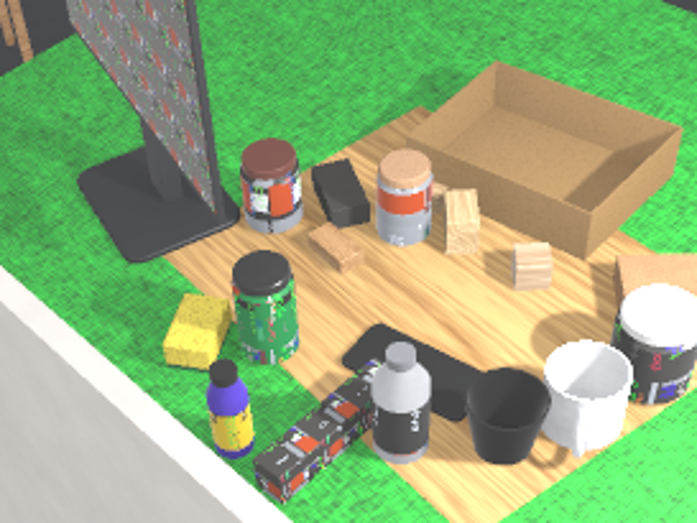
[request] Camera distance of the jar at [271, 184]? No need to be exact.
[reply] 1.5 meters
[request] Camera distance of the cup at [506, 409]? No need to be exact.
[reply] 1.3 meters
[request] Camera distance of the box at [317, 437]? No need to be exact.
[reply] 1.3 meters
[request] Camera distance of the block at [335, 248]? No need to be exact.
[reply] 1.5 meters
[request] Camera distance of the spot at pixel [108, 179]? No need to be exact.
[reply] 1.7 meters
